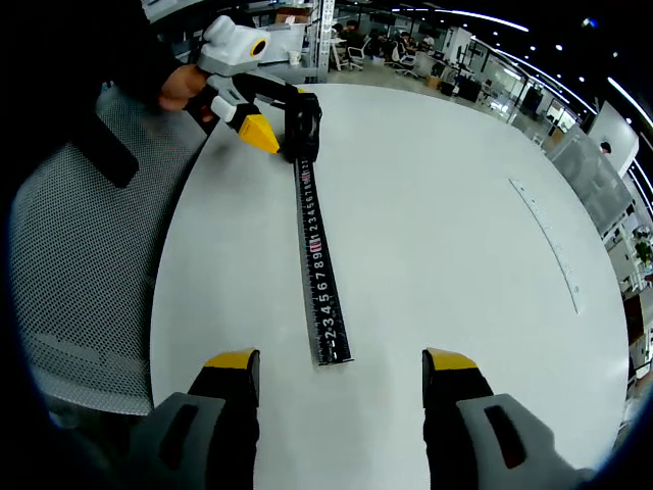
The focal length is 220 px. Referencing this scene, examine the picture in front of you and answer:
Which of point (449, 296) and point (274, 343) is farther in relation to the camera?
point (449, 296)

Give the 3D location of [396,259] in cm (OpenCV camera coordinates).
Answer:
(6.1, 0.9, 20.4)

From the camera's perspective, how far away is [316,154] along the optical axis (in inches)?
10.23

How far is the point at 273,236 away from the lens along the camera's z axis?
0.683 ft

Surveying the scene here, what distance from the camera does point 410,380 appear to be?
0.15 metres

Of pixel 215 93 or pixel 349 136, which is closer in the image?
pixel 215 93

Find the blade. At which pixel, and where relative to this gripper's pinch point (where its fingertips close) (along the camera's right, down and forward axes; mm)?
(320,271), offset (-15, -45, 52)

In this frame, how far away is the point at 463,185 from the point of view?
0.927ft

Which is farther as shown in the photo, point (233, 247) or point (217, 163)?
point (217, 163)

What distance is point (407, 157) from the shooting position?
300 mm

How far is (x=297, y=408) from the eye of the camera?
131mm

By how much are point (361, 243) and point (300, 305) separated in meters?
0.09

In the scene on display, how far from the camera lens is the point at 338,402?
136mm

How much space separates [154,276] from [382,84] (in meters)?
3.85

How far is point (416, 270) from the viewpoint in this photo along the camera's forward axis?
0.657 feet

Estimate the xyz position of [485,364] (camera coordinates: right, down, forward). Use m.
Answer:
(0.148, 0.111, 0.151)

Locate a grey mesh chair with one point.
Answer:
(82,255)

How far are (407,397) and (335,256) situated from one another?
14.2 cm

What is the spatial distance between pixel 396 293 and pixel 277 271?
0.358ft
